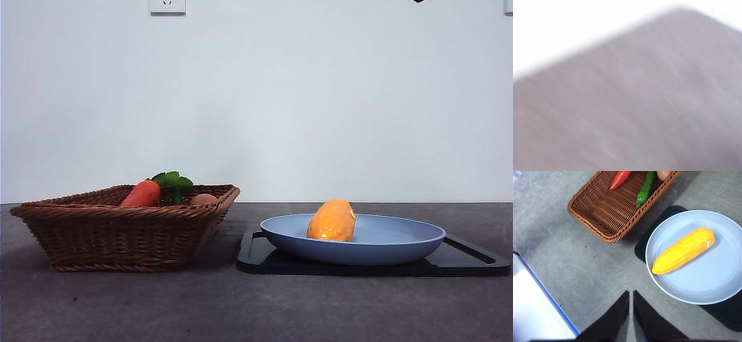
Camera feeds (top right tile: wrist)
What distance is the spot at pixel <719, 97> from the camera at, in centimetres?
~82.5 centimetres.
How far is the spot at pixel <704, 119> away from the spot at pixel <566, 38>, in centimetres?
~35.0 centimetres.
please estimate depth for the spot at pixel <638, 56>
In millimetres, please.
~911 millimetres.
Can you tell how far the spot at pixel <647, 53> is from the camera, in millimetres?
~924 millimetres.
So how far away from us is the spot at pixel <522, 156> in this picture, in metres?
~0.632 metres.
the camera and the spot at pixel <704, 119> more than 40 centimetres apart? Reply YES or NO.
YES.
